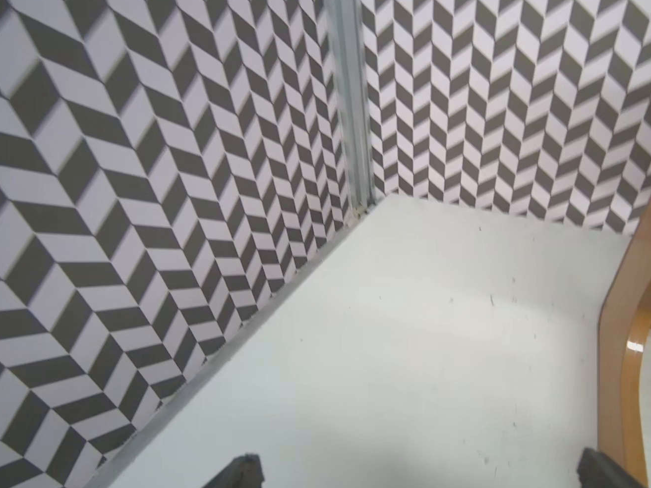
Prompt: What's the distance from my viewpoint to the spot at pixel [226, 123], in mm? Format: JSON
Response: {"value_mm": 345}

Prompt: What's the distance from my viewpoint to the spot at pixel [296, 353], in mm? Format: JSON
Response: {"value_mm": 303}

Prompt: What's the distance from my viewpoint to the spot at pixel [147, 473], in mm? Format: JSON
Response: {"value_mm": 250}

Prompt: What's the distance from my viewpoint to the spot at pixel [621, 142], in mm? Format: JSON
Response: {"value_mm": 347}

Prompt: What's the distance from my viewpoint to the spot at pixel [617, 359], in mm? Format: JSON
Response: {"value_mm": 185}

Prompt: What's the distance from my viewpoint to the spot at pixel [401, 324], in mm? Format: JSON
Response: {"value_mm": 305}

